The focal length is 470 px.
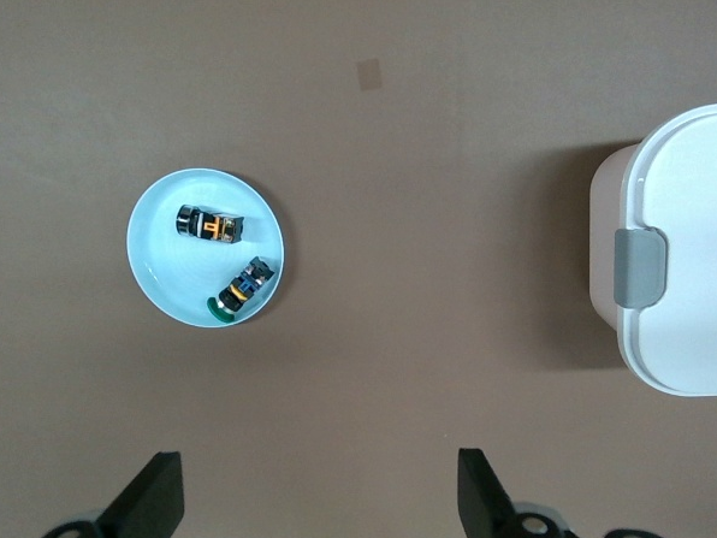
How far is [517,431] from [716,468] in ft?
0.795

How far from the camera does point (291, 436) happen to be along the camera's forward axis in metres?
0.591

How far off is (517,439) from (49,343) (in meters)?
0.607

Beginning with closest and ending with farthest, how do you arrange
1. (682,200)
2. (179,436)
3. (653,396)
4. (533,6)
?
1. (682,200)
2. (533,6)
3. (653,396)
4. (179,436)

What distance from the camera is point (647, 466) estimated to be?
1.859 ft

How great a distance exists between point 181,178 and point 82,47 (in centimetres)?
17.8

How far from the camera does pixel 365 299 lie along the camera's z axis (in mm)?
551

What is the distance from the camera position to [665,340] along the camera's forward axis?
38.1cm

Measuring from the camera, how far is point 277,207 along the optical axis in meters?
0.537

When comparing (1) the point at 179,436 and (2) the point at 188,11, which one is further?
(1) the point at 179,436

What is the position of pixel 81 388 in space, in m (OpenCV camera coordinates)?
(-0.364, 0.156, 0.599)

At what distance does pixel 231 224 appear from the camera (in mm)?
511

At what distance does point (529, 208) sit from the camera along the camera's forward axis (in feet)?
1.700

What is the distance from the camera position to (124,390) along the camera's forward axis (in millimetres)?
595

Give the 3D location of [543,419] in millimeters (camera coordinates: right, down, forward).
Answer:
(225, 184, 564)

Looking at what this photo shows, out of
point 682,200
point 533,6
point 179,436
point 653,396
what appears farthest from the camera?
point 179,436

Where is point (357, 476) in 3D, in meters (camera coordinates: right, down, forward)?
(-0.001, 0.269, 0.596)

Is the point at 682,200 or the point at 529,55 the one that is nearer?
the point at 682,200

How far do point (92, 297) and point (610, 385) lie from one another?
0.641 m

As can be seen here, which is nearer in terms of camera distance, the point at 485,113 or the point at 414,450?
the point at 485,113

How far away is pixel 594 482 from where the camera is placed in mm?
575

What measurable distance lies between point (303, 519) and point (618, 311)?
47.6 cm

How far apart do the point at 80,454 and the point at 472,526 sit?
26.18 inches
